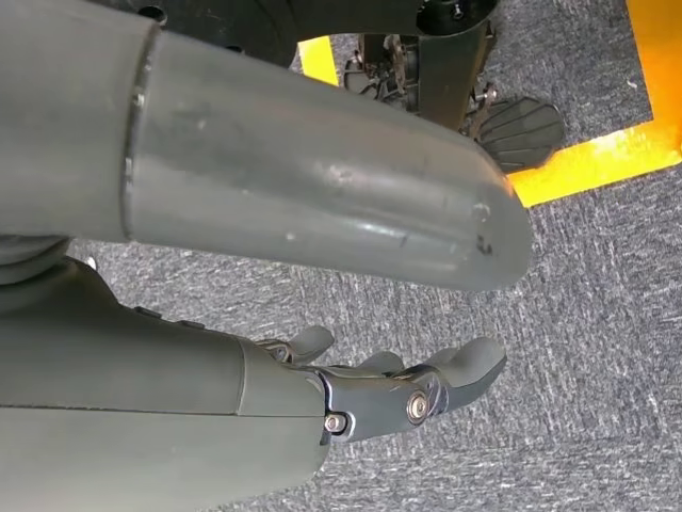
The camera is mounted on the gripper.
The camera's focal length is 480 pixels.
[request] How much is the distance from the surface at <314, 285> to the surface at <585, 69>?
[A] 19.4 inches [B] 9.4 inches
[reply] [A] 19.4 inches
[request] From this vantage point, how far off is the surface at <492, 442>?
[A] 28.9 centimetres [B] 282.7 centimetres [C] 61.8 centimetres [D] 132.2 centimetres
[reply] [C] 61.8 centimetres
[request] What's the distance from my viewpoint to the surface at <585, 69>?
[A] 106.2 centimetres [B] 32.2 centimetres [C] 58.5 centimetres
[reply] [C] 58.5 centimetres
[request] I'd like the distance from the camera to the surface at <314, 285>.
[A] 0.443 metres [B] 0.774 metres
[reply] [B] 0.774 metres
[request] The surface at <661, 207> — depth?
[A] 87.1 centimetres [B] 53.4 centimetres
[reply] [B] 53.4 centimetres
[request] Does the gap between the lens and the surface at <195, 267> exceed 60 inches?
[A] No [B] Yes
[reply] [A] No
